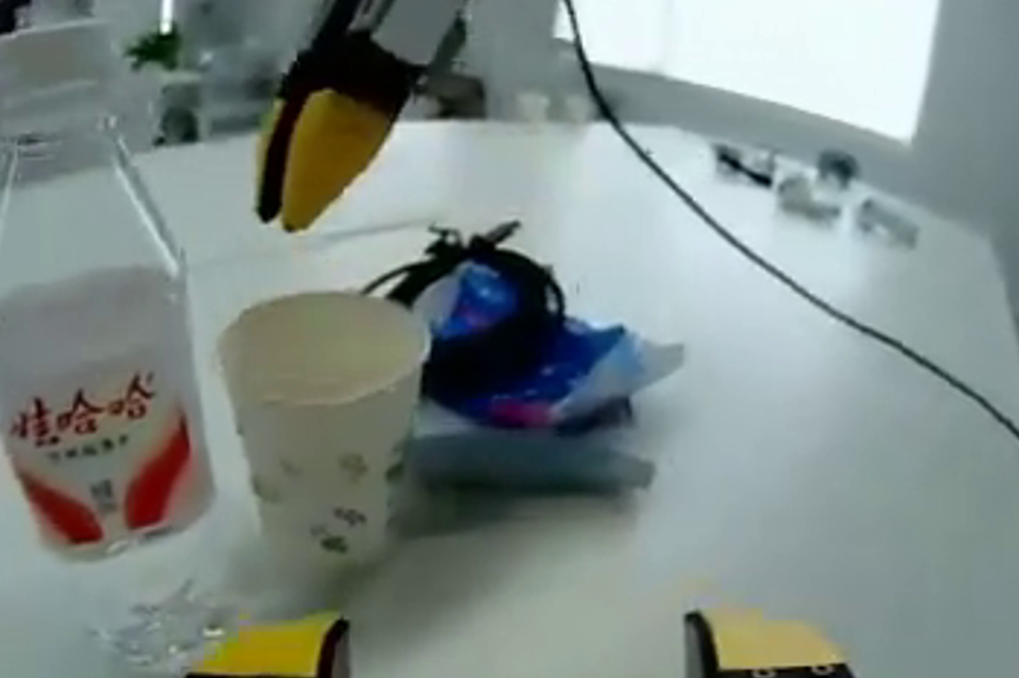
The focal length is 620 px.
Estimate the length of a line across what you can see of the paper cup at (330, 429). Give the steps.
Real size ~ 5.1 cm
Opposite edges: (240, 429), (409, 429)
Size in the image = 409 - 240 = 169 px
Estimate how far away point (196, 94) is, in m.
2.850
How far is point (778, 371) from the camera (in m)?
0.389
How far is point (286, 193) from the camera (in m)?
0.195
